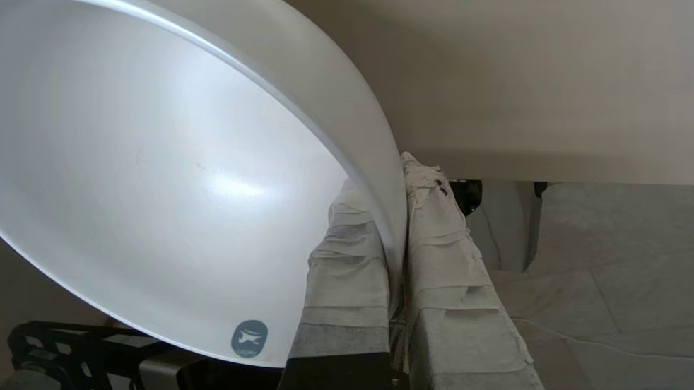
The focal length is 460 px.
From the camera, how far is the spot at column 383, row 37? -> That's 15.3 cm.
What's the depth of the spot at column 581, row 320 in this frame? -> 153.8 cm or so.
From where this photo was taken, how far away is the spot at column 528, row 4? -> Somewhere near 13.2 cm.
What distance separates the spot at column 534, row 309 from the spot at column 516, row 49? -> Approximately 162.0 cm.
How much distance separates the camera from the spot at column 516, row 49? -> Looks like 14.1 cm.
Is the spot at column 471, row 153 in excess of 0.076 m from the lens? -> yes
